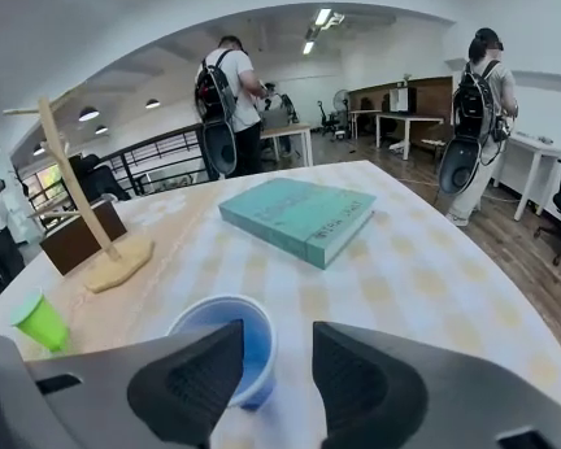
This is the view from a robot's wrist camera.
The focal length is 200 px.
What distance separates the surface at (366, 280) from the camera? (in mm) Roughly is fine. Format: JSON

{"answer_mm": 214}

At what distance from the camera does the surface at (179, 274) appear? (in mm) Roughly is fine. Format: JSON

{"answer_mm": 274}

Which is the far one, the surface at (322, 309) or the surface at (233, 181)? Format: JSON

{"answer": "surface at (233, 181)"}

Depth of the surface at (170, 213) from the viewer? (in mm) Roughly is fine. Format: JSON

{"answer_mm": 486}

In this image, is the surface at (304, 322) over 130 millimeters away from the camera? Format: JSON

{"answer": true}

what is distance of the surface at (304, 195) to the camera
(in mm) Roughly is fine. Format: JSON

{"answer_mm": 354}

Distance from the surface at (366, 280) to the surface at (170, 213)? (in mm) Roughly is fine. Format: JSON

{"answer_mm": 490}

